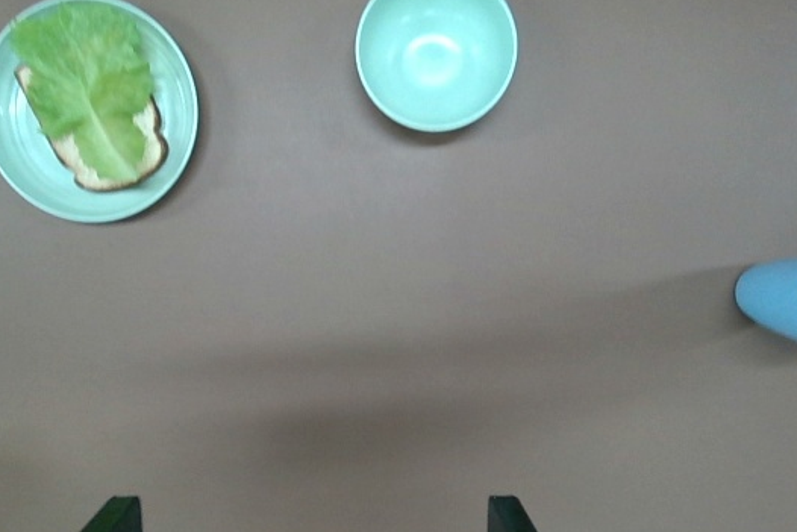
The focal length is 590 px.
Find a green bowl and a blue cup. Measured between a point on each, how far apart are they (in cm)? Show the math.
Green bowl: pixel (437, 31), depth ~ 51.7 cm
Blue cup: pixel (784, 294), depth ~ 48.2 cm
Gap across the image ~ 36.7 cm
Depth gap = 51.7 - 48.2 = 3.5 cm
Straight-line distance = sqrt(gap across the image**2 + depth gap**2) = sqrt(36.7**2 + 3.5**2) = 36.9 cm
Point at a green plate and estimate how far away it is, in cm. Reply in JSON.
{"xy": [23, 155], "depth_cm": 54.0}
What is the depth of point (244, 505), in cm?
58.9
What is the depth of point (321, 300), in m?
0.563
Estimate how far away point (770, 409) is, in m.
0.570
